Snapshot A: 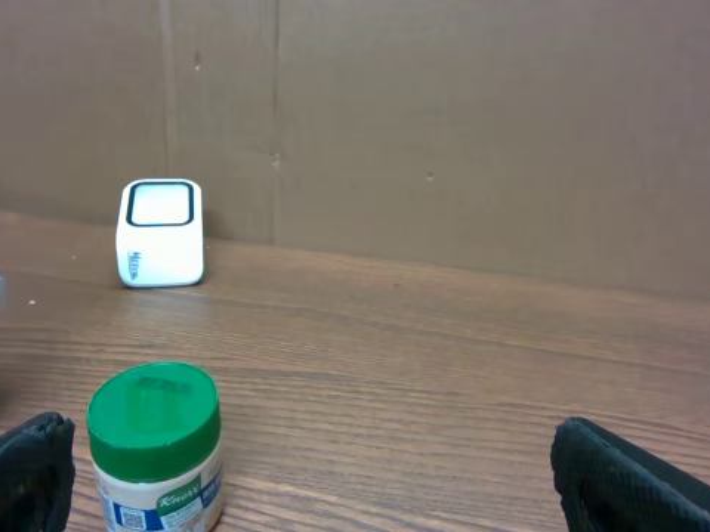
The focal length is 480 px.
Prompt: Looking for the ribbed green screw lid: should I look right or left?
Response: left

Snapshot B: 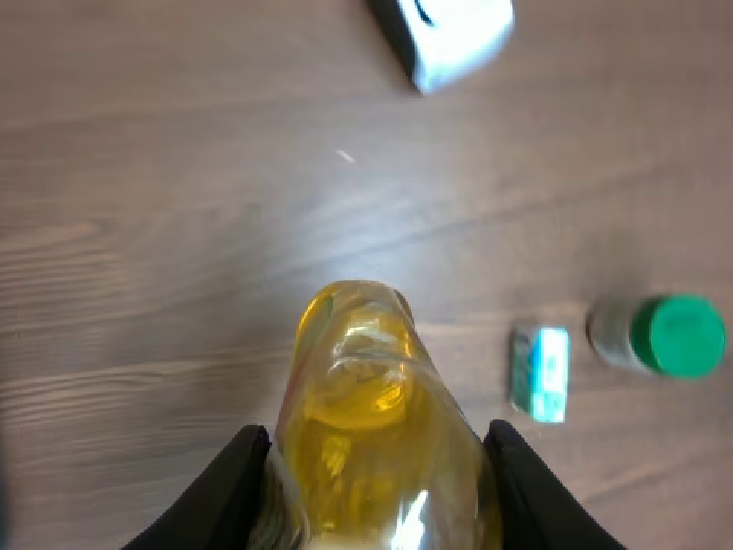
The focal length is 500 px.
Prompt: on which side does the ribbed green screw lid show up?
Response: right

